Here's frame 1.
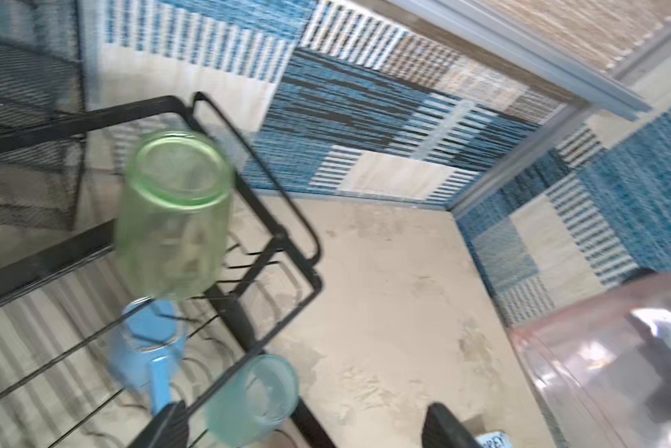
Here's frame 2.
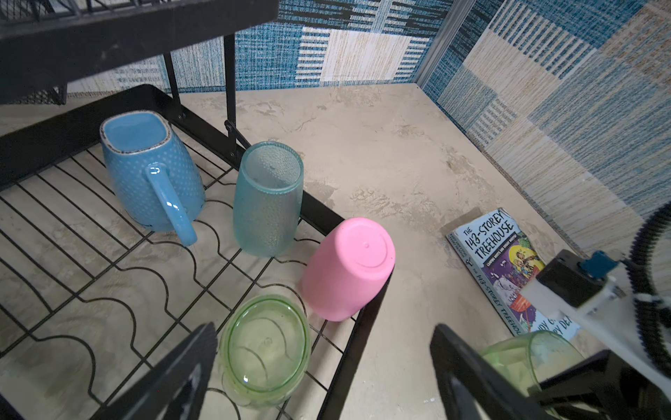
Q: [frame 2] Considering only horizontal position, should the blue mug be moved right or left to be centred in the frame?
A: right
